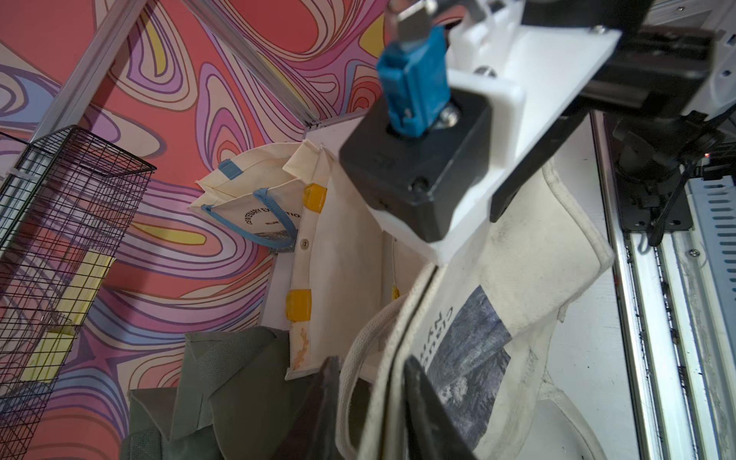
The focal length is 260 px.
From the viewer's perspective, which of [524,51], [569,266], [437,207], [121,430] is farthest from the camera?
[121,430]

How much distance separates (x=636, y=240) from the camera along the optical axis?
37.3 centimetres

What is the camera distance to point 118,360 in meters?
0.466

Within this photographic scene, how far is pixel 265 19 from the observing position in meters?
0.602

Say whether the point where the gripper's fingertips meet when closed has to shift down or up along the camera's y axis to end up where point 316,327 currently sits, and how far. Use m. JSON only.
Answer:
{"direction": "down", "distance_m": 0.083}

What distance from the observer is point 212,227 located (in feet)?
2.025

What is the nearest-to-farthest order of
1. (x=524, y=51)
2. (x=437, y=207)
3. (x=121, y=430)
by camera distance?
1. (x=437, y=207)
2. (x=524, y=51)
3. (x=121, y=430)

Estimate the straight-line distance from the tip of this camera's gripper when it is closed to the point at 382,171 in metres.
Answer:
0.069

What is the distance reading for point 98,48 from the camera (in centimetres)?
43.3

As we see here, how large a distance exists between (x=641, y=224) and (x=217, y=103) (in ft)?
2.822

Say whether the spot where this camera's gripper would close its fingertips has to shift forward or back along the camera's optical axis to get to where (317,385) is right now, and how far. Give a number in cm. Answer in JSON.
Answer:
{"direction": "back", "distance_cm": 2.5}

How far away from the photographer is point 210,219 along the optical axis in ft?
2.013

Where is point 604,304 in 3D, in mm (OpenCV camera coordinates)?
(337, 106, 368)

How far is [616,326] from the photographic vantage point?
35.5 centimetres

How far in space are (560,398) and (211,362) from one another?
0.447 meters

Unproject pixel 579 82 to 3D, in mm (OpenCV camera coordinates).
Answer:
(67, -43, 82)

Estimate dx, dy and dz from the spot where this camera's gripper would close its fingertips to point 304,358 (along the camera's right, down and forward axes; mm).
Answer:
(-84, 108, 234)

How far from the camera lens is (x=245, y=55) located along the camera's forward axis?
0.679 metres

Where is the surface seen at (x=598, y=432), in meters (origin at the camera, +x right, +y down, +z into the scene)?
(0.295, 0.249, 0.331)

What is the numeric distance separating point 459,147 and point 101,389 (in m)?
0.682

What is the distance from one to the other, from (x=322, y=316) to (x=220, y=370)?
135 mm

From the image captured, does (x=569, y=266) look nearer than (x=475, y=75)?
No

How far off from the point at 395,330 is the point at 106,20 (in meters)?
0.699

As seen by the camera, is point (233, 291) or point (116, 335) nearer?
point (116, 335)

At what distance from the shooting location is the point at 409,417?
0.065 m

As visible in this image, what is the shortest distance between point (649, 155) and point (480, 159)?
1.321ft

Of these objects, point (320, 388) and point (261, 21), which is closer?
point (320, 388)
